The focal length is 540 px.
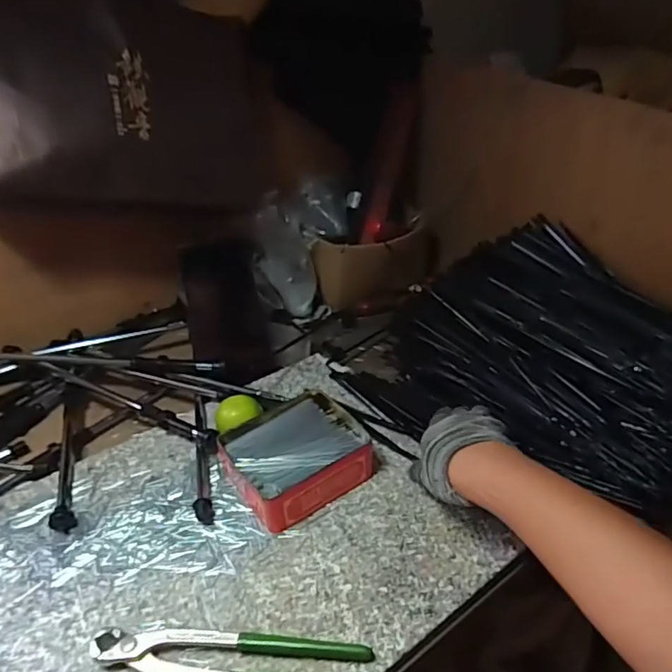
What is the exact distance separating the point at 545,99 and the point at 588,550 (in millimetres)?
555

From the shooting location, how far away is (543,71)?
3.973 ft

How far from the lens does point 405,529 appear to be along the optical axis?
477mm

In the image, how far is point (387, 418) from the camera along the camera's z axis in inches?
23.68

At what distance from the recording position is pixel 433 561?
44.7cm

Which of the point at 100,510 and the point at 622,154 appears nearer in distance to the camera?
the point at 100,510

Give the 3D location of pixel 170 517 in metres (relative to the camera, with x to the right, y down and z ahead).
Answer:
(-0.150, 0.171, 0.500)

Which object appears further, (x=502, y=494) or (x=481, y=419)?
(x=481, y=419)

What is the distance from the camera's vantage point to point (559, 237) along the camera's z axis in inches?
27.41

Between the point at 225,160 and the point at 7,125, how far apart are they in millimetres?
237

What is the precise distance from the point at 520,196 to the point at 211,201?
40.5 cm

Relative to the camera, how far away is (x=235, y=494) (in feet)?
1.690

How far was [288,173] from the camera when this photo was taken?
0.821 meters

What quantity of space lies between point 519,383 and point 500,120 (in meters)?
0.374

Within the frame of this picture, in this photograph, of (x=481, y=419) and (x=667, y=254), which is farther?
(x=667, y=254)

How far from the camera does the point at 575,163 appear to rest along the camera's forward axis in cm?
66.2

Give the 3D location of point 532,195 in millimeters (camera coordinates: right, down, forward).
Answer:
(266, -181, 733)

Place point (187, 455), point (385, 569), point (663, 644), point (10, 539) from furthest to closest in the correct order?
point (187, 455), point (10, 539), point (385, 569), point (663, 644)

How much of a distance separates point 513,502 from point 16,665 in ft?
1.268

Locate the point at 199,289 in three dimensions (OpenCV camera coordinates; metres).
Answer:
(-0.157, -0.048, 0.672)

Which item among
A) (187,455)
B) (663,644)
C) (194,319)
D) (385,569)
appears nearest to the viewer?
(663,644)

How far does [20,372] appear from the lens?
0.748m

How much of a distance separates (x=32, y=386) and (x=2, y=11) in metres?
0.383
